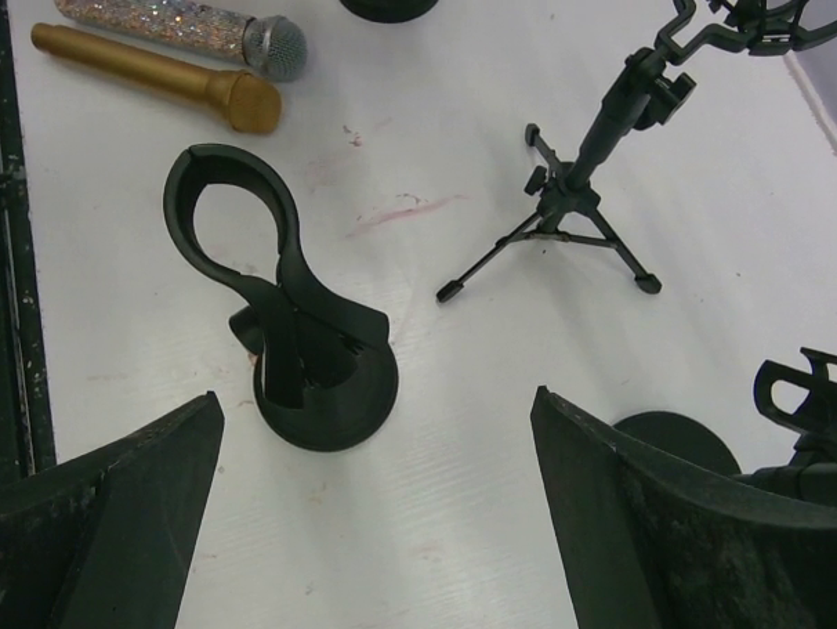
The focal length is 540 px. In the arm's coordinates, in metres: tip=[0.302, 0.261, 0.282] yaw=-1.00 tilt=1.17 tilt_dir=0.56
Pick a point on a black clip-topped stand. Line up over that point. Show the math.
Black clip-topped stand: at (300, 333)
Where the gripper would land: (377, 465)
Gap right in the picture ~ -0.027 m
Gap up in the picture ~ 0.033 m
Picture right, in the arm's axes = (cos(yaw), sin(yaw)) = (cos(-1.00), sin(-1.00)) = (0.540, -0.841)
Picture up, in the arm's axes = (-sin(yaw), cos(yaw)) = (0.841, 0.540)
Move = gap right * picture right + gap up * picture up = -0.027 * (0.540, -0.841) + 0.033 * (0.841, 0.540) = (0.013, 0.041) m
Target = tip + move = (0.302, 0.261) + (0.013, 0.041) = (0.315, 0.302) m
Distance to move = sqrt(0.013**2 + 0.041**2) = 0.043 m
Lined up before moving (within 0.02 m)? 0.043 >= 0.02, so no
